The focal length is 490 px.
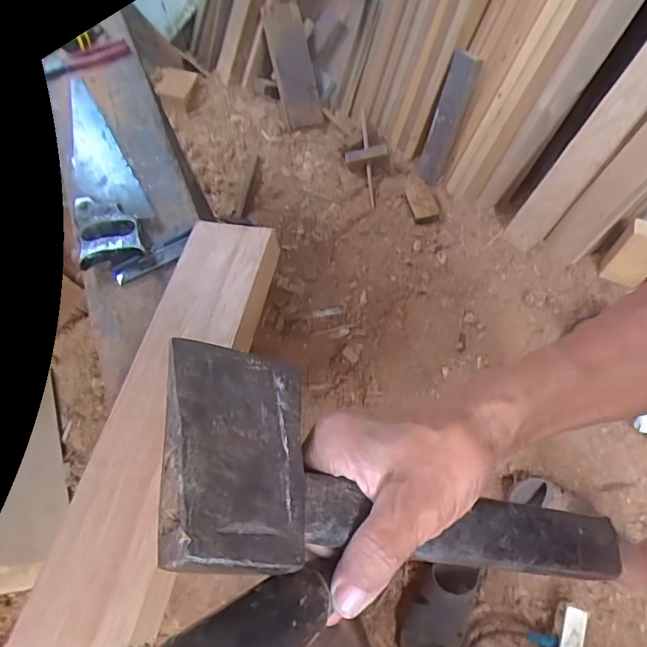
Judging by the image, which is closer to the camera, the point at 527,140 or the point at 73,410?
the point at 73,410

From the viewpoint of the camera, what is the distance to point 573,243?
1323mm

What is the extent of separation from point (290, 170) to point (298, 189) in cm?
8.1

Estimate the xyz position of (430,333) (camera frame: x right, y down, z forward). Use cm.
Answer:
(27.6, 2.6, 127.2)

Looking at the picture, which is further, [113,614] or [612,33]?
[612,33]

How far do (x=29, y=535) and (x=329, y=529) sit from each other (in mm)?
705

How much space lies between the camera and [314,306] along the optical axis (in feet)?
4.36

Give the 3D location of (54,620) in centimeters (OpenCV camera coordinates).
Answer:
(-22.6, 25.0, 41.5)

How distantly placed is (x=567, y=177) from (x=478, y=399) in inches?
47.26

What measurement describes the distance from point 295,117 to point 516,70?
647 millimetres

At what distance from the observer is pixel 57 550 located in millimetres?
446

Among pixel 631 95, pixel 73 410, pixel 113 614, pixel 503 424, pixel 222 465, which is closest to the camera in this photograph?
pixel 222 465

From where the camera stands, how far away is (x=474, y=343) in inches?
49.45

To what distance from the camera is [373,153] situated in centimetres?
146.8

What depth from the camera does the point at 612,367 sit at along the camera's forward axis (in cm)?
28.3

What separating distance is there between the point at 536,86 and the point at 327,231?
2.218 ft

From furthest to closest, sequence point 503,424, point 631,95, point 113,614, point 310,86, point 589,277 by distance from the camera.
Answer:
point 310,86 → point 589,277 → point 631,95 → point 113,614 → point 503,424

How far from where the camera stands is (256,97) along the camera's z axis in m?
1.56

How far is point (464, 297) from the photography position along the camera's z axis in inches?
51.53

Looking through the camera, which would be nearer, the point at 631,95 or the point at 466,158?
the point at 631,95

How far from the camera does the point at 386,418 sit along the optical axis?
0.27 m

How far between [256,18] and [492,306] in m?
1.03

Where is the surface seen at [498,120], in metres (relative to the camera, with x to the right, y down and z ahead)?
(0.489, -0.567, 1.380)
